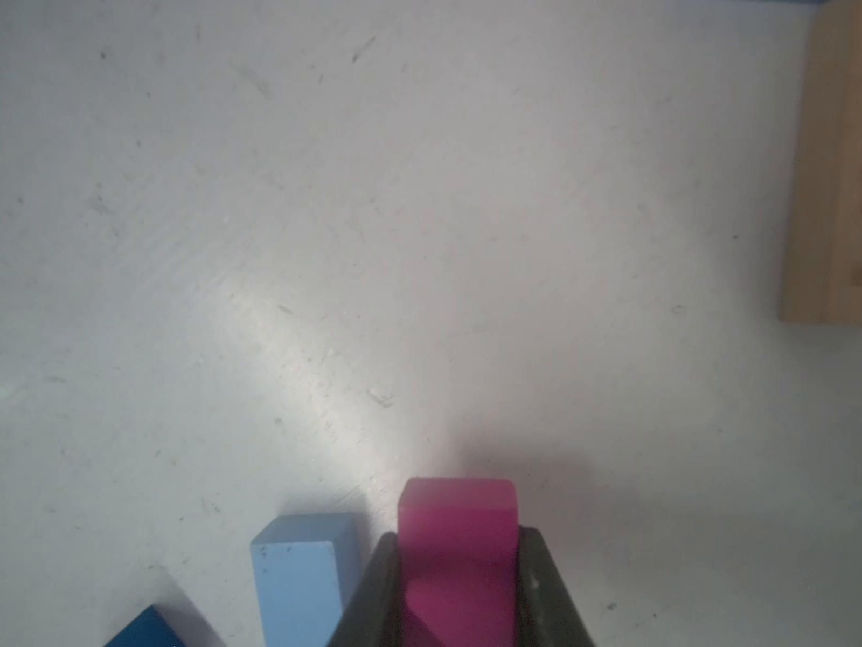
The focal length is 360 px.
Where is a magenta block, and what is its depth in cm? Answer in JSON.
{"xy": [456, 515], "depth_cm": 7.9}
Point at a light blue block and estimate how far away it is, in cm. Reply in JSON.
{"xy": [305, 553], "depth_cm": 10.3}
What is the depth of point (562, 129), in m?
0.098
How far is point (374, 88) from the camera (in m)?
0.102
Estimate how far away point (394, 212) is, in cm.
10.5
